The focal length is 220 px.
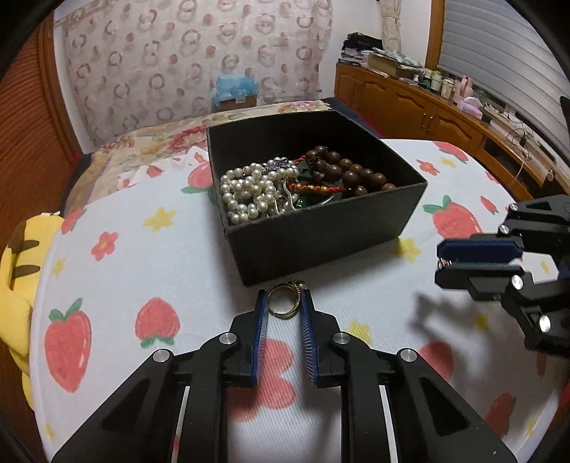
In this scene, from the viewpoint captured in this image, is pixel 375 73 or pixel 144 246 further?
pixel 375 73

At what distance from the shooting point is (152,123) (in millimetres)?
1454

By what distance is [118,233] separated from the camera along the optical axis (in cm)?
16.6

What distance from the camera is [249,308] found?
129mm

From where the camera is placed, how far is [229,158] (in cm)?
18.6

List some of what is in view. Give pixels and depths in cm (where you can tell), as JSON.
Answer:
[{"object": "gold ring", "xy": [283, 301]}, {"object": "black box", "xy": [321, 235], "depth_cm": 11.7}, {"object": "red cord", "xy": [314, 187]}, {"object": "yellow plush", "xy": [16, 271]}, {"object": "tablecloth", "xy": [118, 278], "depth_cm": 13.7}]

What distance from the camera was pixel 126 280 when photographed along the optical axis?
0.137 meters

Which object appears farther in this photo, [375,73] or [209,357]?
[375,73]

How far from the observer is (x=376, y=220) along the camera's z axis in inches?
4.97

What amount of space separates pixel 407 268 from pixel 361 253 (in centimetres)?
3.8

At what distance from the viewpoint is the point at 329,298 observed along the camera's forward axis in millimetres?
133

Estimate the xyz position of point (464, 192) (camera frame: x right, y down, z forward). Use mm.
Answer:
(232, -64, 208)

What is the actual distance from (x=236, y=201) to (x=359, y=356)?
12.9cm

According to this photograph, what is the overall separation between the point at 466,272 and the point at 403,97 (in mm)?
1610

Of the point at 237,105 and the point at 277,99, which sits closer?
the point at 237,105

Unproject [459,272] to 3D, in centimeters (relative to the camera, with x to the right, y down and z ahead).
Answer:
(9.0, 1.6, 8.7)

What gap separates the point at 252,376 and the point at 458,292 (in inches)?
6.35

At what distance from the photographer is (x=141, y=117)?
1.365m
